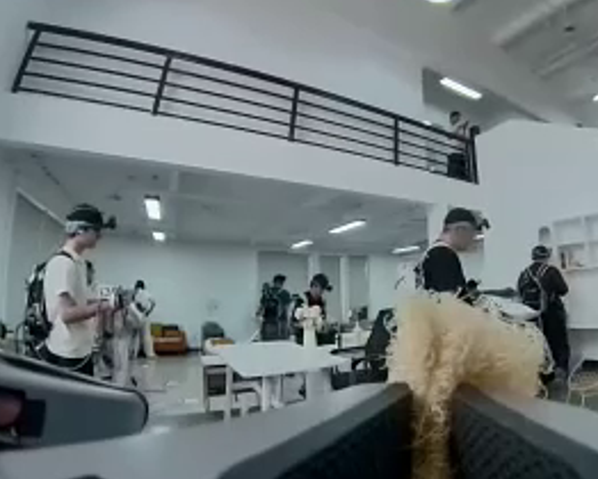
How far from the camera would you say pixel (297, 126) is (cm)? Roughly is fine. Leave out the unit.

402

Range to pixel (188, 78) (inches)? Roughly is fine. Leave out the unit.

142

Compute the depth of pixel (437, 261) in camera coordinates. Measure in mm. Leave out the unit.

1701

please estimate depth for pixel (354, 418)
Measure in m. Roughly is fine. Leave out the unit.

0.08

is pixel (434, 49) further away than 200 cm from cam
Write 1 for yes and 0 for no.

1

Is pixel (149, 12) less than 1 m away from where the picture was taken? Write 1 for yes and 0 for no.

0

